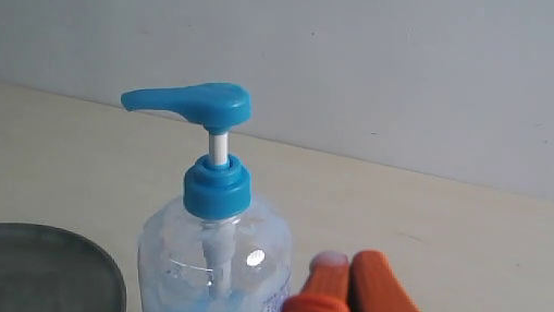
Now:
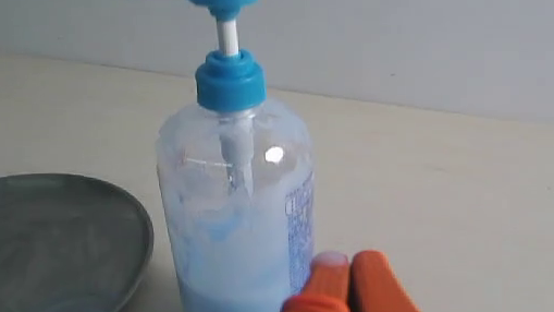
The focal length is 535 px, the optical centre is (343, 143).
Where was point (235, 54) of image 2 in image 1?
[224, 163]
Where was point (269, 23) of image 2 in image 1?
[257, 76]
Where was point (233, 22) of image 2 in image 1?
[225, 135]
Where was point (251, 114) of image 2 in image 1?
[235, 219]
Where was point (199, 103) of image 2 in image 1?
[185, 206]
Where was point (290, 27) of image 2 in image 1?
[277, 82]
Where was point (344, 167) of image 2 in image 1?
[322, 230]
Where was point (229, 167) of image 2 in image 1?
[209, 272]
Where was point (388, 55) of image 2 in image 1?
[372, 116]
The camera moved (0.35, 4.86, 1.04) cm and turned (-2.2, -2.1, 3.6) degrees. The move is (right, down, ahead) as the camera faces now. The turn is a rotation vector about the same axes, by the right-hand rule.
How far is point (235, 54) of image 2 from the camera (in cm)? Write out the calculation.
Match in image 1: (224, 163)
Lens distortion: small
Corrected for the turn = (224, 163) rotated by (2.2, 2.1, -3.6) degrees = (245, 149)
Disparity in y = 149 - 54 = 95 px
Pixels from centre = 149 - 143 = 6 px
Depth = (focal length * move down - pixels from centre * move ahead) / disparity = (535 * 4.86 - 6 * 1.04) / 95 = (2600.1 - 6.24) / 95 = 2593.86 / 95 = 27.3 cm
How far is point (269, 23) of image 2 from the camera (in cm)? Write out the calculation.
Match in image 1: (257, 76)
Lens distortion: small
Corrected for the turn = (257, 76) rotated by (2.2, 2.1, -3.6) degrees = (272, 60)
Disparity in y = 60 - 23 = 37 px
Pixels from centre = 60 - 143 = -83 px
Depth = (focal length * move down - pixels from centre * move ahead) / disparity = (535 * 4.86 - (-83) * 1.04) / 37 = (2600.1 - (-86.32)) / 37 = 2686.42 / 37 = 72.6 cm
